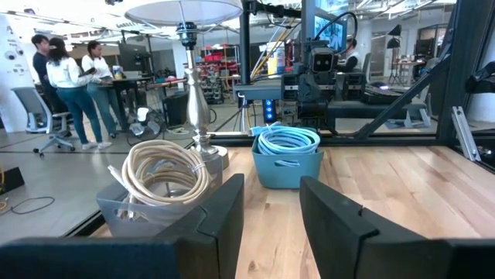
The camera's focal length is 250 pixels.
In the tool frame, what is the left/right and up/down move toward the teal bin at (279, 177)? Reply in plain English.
The gripper should go 4.3 cm to the right and 16.2 cm down.

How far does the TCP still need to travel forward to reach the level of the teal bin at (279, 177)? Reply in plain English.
About 31.2 cm along the axis.

